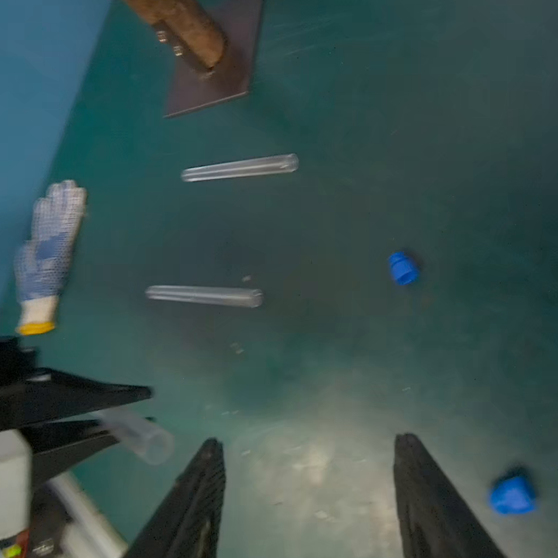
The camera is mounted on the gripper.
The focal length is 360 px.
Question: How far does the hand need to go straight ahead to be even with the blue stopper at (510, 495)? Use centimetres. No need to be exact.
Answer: 7 centimetres

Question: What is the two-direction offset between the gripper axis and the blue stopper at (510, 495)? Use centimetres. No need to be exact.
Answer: right: 12 centimetres and down: 12 centimetres

